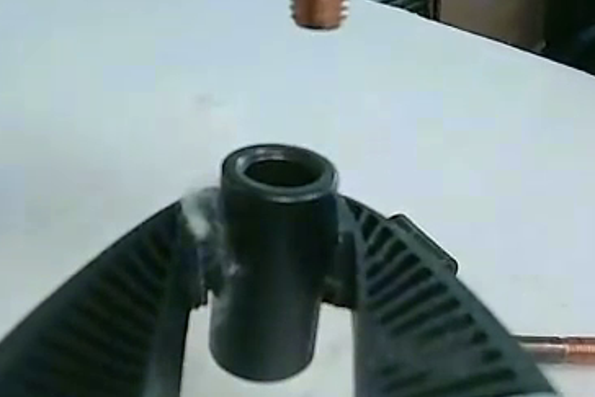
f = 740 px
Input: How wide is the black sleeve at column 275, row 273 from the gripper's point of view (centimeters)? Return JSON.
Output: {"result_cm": 2.0}
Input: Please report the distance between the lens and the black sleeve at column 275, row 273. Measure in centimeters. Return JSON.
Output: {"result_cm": 11.5}
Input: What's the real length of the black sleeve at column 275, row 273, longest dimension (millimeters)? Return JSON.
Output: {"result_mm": 40}
